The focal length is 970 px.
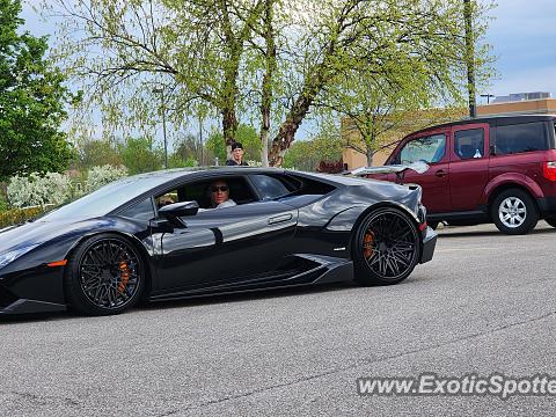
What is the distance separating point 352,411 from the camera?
448 centimetres

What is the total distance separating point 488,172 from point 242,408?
39.8 feet

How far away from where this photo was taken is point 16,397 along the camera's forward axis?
16.4ft

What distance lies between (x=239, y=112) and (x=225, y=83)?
3.78 feet

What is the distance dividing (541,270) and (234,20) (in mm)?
16590

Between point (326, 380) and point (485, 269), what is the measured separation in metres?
5.41

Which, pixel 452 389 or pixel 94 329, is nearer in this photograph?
pixel 452 389

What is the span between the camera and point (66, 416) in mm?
4559

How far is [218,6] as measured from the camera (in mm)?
24499

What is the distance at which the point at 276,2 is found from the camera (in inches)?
968

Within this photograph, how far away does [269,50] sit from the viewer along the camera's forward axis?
24843 millimetres

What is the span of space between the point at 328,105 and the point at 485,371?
21.3 metres

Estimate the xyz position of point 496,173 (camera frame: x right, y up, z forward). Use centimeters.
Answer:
(359, 58, 1598)

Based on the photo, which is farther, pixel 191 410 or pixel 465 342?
pixel 465 342

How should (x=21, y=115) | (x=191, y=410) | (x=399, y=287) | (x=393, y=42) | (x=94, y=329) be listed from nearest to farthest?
(x=191, y=410) → (x=94, y=329) → (x=399, y=287) → (x=393, y=42) → (x=21, y=115)

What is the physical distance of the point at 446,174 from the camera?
53.9 feet

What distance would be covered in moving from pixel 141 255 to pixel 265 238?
1161 millimetres

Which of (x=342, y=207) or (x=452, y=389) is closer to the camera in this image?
(x=452, y=389)

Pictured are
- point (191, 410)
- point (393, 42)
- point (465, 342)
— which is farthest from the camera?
point (393, 42)

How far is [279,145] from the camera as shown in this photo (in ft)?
88.9

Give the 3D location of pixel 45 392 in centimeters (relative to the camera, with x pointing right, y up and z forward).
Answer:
(-122, -97, 510)

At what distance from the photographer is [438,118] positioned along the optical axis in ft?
128

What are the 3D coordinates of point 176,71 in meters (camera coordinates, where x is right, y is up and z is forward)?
(-2.62, 3.55, 25.06)
